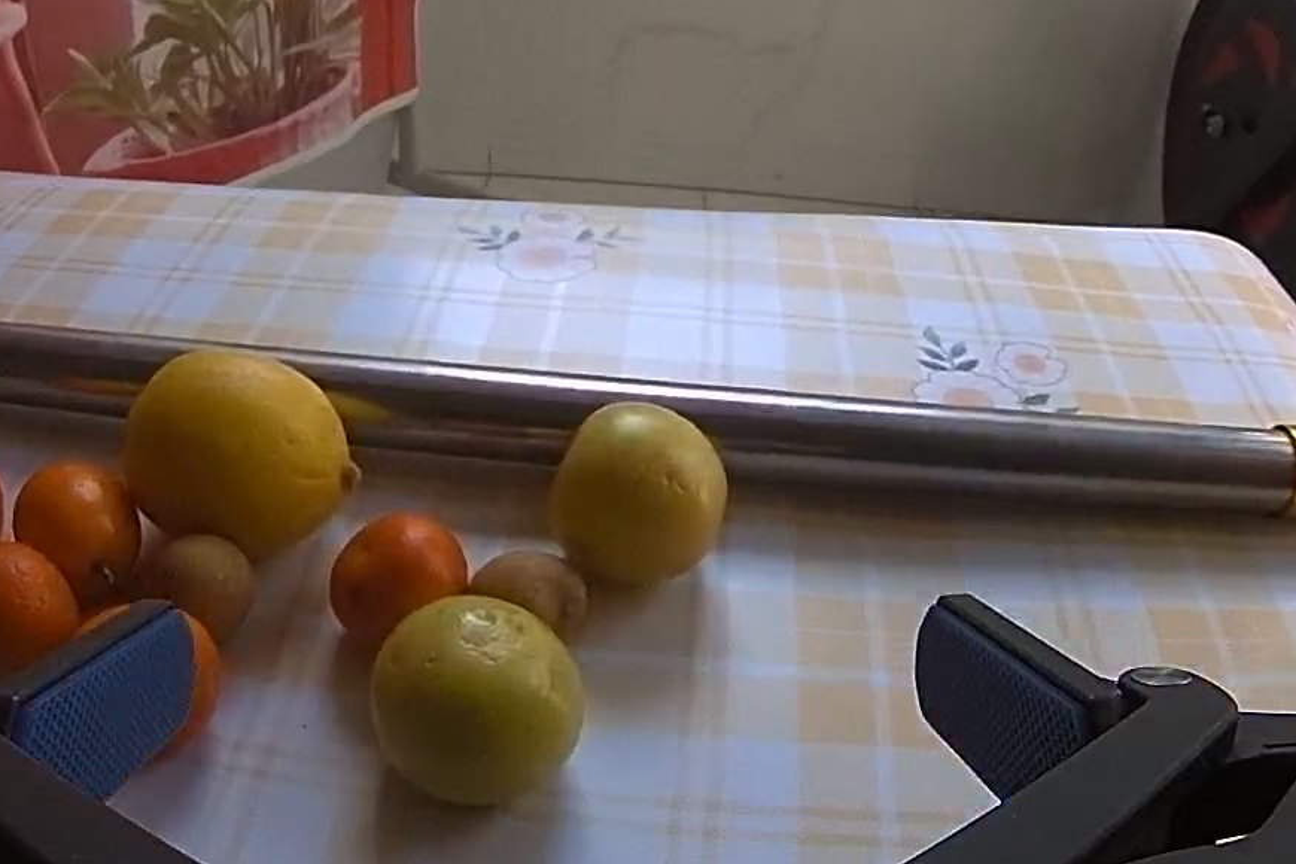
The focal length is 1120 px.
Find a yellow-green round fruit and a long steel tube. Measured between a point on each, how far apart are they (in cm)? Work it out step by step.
Yellow-green round fruit: pixel (477, 693), depth ~ 22.2 cm
Long steel tube: pixel (395, 404), depth ~ 32.3 cm
Offset across the image ~ 6.3 cm
Depth offset = 32.3 - 22.2 = 10.1 cm
Straight-line distance = sqrt(offset across the image**2 + depth offset**2) = sqrt(6.3**2 + 10.1**2) = 11.9 cm
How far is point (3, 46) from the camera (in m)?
0.84
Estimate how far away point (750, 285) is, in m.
0.42
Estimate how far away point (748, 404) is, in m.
0.32
